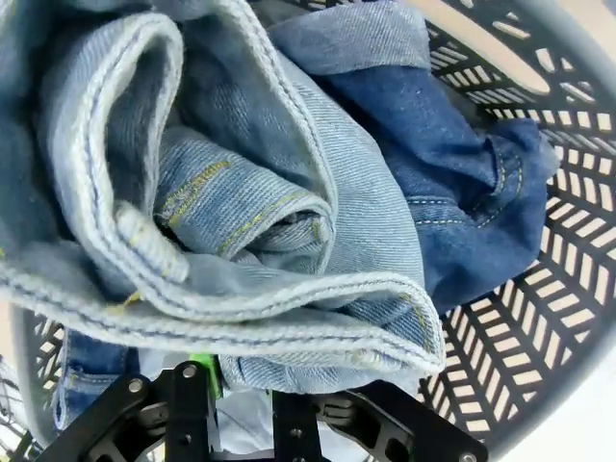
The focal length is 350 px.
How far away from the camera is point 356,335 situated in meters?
0.077

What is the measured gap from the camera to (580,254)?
124 mm

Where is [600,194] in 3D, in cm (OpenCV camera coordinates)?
(13.4, -2.0, 11.9)

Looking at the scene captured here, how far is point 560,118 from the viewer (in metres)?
0.109

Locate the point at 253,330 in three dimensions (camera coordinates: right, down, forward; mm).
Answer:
(-12, 19, 70)

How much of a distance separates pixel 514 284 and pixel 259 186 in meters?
0.148

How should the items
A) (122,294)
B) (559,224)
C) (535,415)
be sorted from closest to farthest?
1. (122,294)
2. (535,415)
3. (559,224)

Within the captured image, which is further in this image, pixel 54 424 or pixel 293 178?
pixel 54 424

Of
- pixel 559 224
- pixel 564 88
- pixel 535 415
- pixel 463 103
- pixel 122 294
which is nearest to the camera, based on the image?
pixel 122 294

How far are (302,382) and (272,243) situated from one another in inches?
1.52

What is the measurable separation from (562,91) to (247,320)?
120mm

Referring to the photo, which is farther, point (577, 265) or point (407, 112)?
point (577, 265)

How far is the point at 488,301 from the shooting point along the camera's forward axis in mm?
176

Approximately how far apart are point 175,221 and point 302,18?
0.071m

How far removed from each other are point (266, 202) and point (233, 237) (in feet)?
0.039

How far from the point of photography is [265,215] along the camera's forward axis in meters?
0.082

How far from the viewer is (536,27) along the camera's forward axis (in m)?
0.065

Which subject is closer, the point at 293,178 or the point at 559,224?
the point at 293,178

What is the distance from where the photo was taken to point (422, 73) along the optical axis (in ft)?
0.318

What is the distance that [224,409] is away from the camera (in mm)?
216

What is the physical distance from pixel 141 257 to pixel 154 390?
5.2 centimetres

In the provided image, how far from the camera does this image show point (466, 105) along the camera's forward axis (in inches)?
6.91

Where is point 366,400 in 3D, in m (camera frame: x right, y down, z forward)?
(0.016, 0.045, 0.088)
